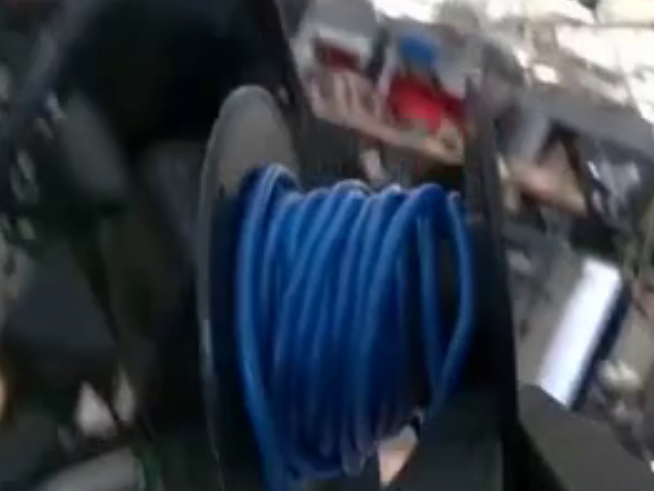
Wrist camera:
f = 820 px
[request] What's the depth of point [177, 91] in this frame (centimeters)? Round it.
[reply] 26
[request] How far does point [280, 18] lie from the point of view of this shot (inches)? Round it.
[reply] 10
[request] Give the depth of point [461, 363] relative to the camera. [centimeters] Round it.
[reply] 11
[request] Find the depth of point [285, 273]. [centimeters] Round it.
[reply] 12
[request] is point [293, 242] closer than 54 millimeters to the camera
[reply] no
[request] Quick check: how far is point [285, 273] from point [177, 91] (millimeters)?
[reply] 149
